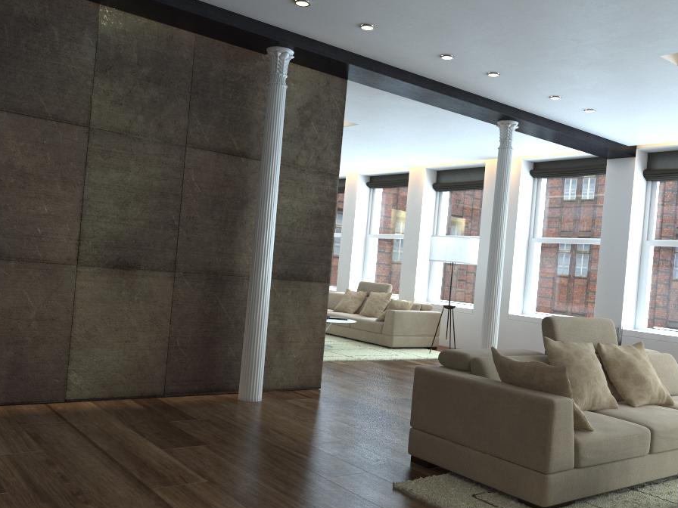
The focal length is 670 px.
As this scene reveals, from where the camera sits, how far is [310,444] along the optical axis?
4.30 meters

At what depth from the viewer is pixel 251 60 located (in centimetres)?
568

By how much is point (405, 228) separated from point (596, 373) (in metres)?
7.76

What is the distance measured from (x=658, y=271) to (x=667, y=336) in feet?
3.04

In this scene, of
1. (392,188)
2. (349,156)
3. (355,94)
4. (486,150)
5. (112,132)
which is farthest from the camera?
(392,188)

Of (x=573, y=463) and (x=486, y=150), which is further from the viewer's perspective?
(x=486, y=150)

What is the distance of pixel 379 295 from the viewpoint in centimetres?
1091

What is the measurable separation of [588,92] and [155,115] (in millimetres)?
3958

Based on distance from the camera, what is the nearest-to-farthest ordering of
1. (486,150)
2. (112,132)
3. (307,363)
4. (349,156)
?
(112,132) → (307,363) → (486,150) → (349,156)

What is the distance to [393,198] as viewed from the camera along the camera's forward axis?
1281cm

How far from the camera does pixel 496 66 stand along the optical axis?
5820 millimetres

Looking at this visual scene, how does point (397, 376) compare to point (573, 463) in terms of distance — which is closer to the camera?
point (573, 463)

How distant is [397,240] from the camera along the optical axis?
12.6 meters

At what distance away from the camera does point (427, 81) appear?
20.8 ft

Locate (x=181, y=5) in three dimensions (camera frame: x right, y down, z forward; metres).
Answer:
(-1.12, -1.78, 4.84)

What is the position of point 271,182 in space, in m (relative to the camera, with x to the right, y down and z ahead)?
(-0.55, -0.58, 5.49)

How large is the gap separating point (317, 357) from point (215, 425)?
70.4 inches

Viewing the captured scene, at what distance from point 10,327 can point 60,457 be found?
1.41m

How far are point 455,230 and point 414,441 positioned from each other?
7.76 meters

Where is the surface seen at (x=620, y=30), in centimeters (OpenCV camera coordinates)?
(199, -158, 477)

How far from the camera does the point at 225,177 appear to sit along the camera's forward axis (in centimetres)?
557

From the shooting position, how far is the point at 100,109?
4938mm

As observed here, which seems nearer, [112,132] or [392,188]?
[112,132]
